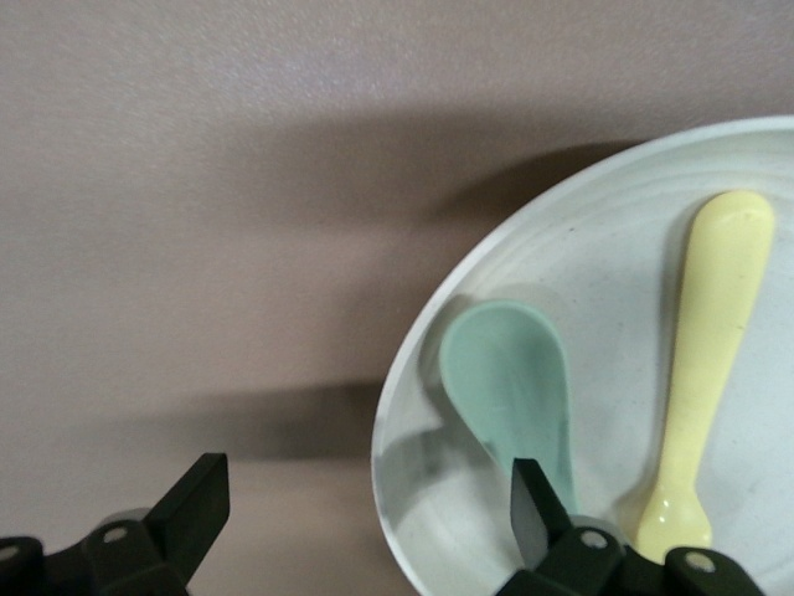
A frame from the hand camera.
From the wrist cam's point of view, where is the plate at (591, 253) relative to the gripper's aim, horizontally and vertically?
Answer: 6.7 centimeters to the right, 7.9 centimeters up
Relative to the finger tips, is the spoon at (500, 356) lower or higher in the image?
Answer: higher
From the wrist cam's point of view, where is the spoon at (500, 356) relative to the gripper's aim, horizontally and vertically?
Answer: 4.1 centimeters to the right, 4.7 centimeters up
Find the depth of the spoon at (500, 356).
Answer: around 15.0 centimeters
